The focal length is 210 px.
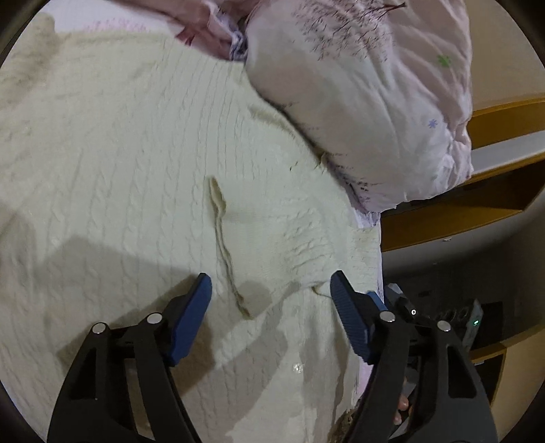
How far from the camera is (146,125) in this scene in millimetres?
104

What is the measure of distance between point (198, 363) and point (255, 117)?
21.7 cm

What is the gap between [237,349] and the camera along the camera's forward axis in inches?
4.67

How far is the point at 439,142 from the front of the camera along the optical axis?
9.79 inches

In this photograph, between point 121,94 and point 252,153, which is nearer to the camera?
point 121,94

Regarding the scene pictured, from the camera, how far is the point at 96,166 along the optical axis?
0.078 m

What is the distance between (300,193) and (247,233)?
0.107m

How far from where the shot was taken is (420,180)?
0.317 meters

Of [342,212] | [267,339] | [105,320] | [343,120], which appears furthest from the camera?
[342,212]

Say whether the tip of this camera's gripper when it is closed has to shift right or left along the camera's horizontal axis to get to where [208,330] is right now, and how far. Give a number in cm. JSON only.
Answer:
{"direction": "left", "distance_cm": 3.6}

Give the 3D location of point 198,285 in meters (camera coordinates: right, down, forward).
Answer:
(-0.036, 0.032, 0.096)

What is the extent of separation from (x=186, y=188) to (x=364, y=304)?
0.117 metres

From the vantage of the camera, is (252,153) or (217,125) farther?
(252,153)

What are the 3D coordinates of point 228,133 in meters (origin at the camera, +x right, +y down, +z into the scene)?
(-0.036, -0.073, 0.161)

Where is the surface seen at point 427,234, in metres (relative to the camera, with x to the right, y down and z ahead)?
(1.260, 0.103, 1.345)

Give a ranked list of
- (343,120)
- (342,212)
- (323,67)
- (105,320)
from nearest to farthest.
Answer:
(105,320) < (323,67) < (343,120) < (342,212)

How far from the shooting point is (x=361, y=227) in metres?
0.466

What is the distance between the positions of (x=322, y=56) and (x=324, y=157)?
176 mm

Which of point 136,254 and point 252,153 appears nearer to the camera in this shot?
point 136,254

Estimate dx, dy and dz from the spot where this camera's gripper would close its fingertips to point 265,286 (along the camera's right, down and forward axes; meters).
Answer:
(-0.004, 0.015, 0.025)

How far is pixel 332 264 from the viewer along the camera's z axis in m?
0.266

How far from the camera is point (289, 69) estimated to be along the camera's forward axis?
0.183 meters

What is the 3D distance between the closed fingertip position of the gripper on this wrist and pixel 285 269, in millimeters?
51

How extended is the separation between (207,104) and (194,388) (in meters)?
0.202

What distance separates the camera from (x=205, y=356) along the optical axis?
0.099 m

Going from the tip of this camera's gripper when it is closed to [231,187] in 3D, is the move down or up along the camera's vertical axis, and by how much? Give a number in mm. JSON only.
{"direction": "up", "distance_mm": 60}

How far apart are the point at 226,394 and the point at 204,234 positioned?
0.353ft
